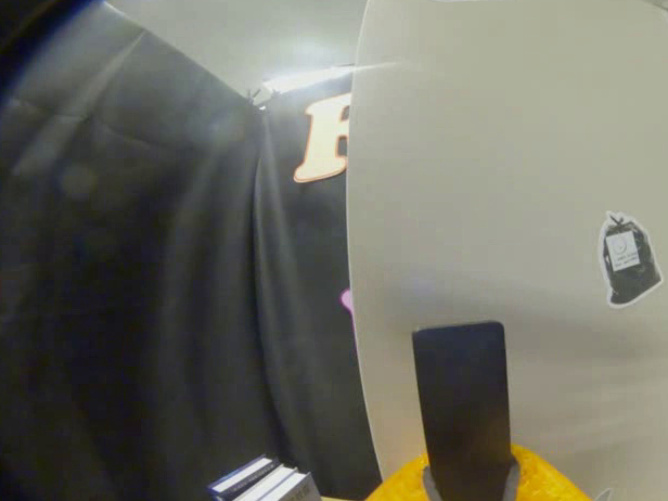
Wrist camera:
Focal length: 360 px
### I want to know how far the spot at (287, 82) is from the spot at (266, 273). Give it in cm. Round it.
79

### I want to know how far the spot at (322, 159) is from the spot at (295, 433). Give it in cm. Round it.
88

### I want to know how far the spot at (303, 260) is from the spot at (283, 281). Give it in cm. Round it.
9

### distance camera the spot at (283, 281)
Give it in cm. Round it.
99

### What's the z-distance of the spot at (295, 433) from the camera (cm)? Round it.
90

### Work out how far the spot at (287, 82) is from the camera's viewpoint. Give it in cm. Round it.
119

